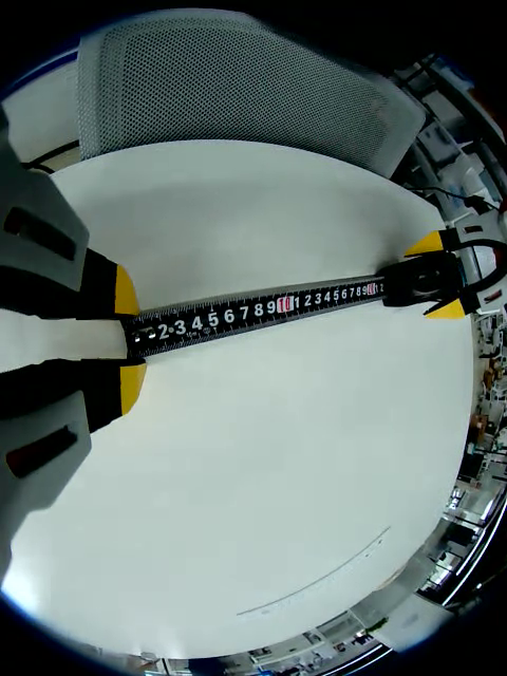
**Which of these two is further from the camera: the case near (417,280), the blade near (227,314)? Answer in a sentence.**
The case is further.

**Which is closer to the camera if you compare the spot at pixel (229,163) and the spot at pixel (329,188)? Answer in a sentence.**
The spot at pixel (229,163) is closer to the camera.

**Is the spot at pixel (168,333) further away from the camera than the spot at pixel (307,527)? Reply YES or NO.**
NO.

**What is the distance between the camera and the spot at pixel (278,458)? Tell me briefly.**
Around 15.3 cm.

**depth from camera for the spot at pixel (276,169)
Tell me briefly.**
About 16.3 cm from the camera.

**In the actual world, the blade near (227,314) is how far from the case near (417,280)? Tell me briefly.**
roughly 17.1 cm

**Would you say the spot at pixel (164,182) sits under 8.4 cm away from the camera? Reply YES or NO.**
NO.

